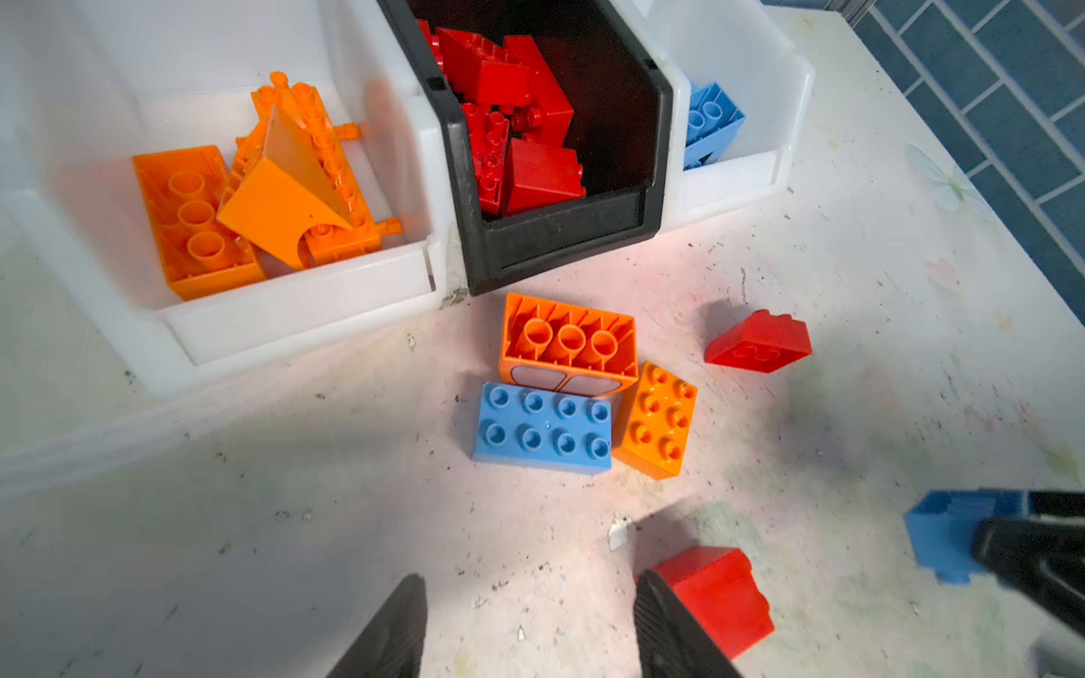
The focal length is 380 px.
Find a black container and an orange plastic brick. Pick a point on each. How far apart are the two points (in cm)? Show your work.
Black container: pixel (616, 88), depth ≈ 20.4 cm
Orange plastic brick: pixel (567, 347), depth ≈ 17.2 cm
Offset across the image ≈ 13.5 cm
Depth offset = 20.4 - 17.2 = 3.2 cm
Distance = √(offset across the image² + depth offset²) = √(13.5² + 3.2²) = 13.9 cm
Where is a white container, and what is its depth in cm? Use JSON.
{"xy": [126, 78], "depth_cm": 18.7}
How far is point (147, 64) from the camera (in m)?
0.187
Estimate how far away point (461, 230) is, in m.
0.162
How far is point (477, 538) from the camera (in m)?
0.169
